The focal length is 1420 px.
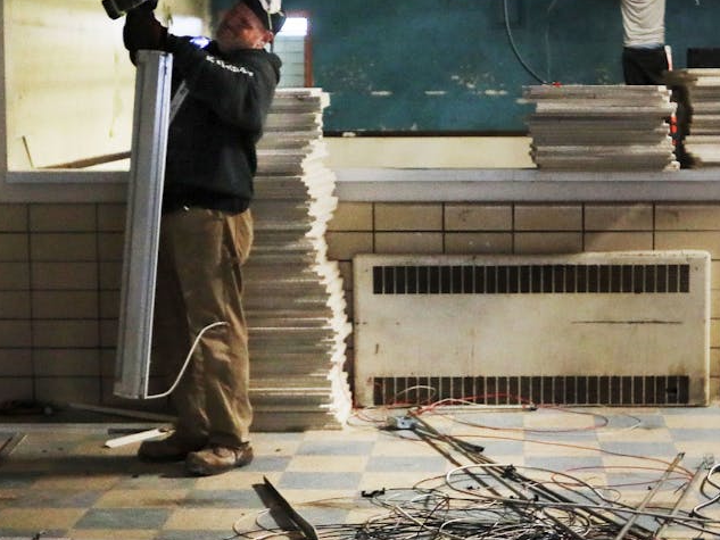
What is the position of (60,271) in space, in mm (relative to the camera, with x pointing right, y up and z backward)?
(-1325, -6, -6202)

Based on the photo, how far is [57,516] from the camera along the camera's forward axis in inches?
187

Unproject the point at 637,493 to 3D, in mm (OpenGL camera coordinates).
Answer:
(945, -766, -4984)

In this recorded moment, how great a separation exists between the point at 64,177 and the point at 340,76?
32.1 ft

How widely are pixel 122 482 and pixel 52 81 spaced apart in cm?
541

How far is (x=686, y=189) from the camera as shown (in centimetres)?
628

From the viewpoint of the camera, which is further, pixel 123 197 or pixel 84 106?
pixel 84 106

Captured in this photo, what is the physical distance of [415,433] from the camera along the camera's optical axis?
5857mm

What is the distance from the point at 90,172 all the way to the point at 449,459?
6.76 ft

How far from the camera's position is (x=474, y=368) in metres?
6.31

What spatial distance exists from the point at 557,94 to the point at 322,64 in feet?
31.9

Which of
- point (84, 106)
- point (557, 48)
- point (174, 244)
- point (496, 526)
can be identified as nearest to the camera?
point (496, 526)

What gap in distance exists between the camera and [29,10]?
9.40m

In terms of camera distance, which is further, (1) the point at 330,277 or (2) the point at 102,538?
(1) the point at 330,277

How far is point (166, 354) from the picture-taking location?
599cm

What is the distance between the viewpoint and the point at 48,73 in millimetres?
9834

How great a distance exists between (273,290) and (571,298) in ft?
4.39

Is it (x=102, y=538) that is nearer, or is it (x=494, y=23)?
(x=102, y=538)

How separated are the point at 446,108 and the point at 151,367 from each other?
32.8 ft

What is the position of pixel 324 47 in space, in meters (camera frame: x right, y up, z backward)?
(-0.39, 2.48, -15.70)

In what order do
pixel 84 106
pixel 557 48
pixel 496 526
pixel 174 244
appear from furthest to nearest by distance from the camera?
pixel 557 48
pixel 84 106
pixel 174 244
pixel 496 526

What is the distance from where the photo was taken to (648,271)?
246 inches

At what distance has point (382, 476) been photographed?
520cm
